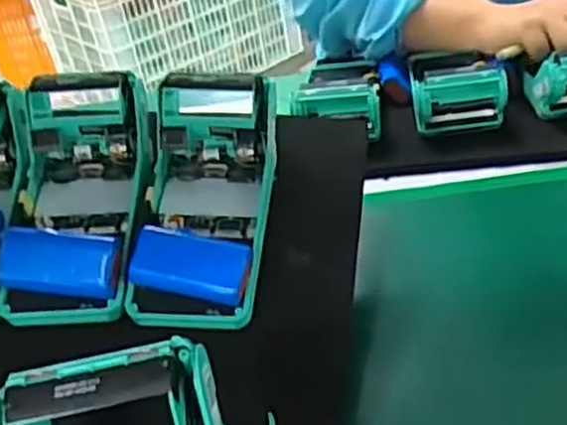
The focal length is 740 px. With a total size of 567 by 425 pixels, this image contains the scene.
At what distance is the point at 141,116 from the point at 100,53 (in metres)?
1.417

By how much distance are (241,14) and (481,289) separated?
4.214ft

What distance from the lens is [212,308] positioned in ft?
1.407

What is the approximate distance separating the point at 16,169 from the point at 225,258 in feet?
0.548

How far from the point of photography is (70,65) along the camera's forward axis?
6.514ft

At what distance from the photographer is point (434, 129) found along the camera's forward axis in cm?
65.5

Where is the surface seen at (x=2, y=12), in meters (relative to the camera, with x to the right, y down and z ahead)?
(-0.902, -0.643, 2.407)

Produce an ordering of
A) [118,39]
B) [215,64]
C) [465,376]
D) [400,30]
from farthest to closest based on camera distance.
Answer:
[215,64]
[118,39]
[465,376]
[400,30]

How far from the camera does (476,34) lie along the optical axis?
673 mm

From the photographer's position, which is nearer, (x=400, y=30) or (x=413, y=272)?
(x=400, y=30)

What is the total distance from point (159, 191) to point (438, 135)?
0.288 metres

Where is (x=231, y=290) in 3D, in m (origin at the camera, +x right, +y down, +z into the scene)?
(-0.029, 0.044, 0.415)

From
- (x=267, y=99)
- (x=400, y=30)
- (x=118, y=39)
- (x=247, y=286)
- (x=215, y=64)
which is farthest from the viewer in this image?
(x=215, y=64)

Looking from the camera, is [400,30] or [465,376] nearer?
[400,30]

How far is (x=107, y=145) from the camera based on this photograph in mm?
494

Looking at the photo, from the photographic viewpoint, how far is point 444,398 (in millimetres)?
996

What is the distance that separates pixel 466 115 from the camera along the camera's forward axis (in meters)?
0.651

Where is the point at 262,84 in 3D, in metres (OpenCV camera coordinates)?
(-0.013, -0.082, 0.472)

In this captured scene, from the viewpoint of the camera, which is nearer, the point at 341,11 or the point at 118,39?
the point at 341,11

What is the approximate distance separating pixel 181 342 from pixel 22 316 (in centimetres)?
20.1

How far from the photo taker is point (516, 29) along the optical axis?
64.6 cm

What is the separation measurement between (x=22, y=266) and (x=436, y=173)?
0.365 metres

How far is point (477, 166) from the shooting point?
64.9 centimetres
